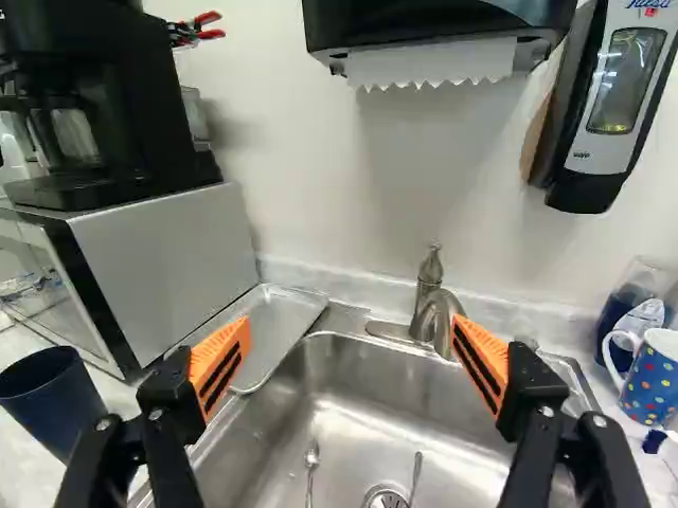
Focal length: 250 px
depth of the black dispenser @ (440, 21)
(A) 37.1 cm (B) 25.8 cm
B
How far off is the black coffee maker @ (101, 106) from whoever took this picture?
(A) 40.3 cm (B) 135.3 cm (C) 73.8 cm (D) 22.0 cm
A
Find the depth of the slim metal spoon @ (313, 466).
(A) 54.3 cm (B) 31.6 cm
A
